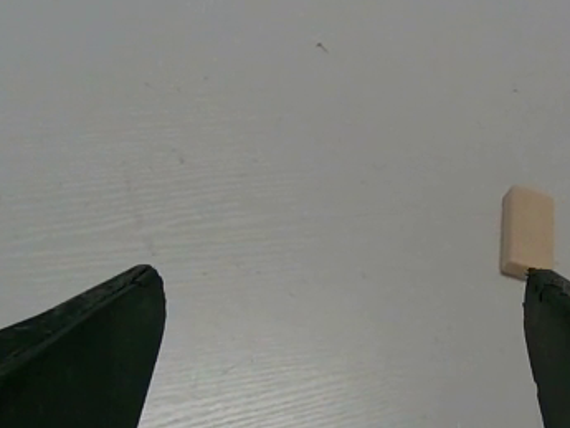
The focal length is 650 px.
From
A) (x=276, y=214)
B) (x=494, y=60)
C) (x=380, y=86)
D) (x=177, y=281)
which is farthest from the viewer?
(x=494, y=60)

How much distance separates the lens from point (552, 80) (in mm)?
492

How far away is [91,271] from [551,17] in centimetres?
42.6

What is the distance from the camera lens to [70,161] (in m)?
0.378

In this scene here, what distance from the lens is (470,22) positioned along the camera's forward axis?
20.05 inches

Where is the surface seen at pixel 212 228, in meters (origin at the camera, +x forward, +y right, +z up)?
(0.372, -0.039, -0.008)

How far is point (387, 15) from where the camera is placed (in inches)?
19.40

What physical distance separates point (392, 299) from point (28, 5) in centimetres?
29.5

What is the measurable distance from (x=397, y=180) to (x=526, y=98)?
5.69 inches

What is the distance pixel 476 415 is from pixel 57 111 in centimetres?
29.4

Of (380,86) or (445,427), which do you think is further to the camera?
(380,86)

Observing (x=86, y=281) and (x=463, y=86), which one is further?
(x=463, y=86)

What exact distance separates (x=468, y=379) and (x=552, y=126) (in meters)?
0.218

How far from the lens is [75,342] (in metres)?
0.109

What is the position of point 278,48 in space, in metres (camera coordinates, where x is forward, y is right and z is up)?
(0.453, -0.003, 0.115)

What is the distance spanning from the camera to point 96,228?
1.181ft

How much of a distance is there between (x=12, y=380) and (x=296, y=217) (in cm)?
29.9

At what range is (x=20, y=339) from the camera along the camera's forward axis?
0.334 feet

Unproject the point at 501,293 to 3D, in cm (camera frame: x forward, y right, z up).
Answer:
(38.3, 13.2, -4.8)

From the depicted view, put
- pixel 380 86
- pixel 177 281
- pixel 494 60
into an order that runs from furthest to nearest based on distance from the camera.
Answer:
pixel 494 60, pixel 380 86, pixel 177 281

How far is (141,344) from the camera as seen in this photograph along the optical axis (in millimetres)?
139

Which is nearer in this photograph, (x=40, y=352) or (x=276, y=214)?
(x=40, y=352)

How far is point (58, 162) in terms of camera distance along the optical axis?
37.7cm
